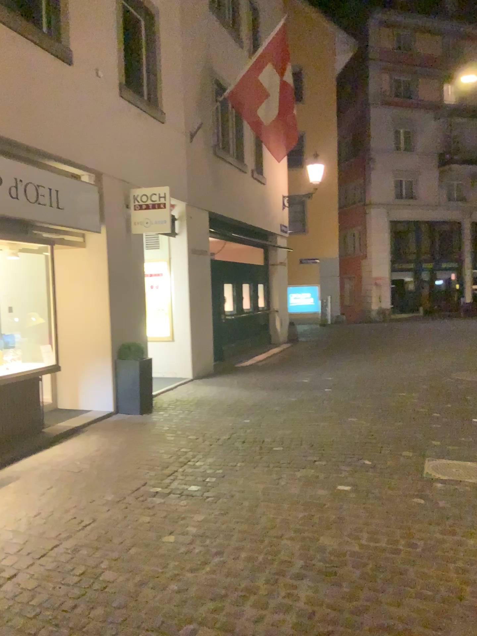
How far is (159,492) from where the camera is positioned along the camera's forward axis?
416 cm

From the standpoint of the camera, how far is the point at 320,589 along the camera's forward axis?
2707mm

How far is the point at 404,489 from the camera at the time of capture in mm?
3904

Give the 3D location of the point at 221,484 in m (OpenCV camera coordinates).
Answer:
(-0.13, 1.39, 4.24)

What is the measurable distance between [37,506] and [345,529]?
2.28m

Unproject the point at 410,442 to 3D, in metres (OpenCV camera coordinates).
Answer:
(1.63, 1.24, 4.98)

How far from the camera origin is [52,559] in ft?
10.5

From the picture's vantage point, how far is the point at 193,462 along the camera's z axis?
15.8ft

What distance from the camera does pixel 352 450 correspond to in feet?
16.0

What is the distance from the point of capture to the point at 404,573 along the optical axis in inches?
110

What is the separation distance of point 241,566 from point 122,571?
0.69 metres

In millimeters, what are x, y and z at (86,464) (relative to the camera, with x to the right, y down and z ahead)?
(-1379, 1407, 4836)

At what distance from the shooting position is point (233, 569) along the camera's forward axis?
116 inches

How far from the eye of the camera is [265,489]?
4070 mm
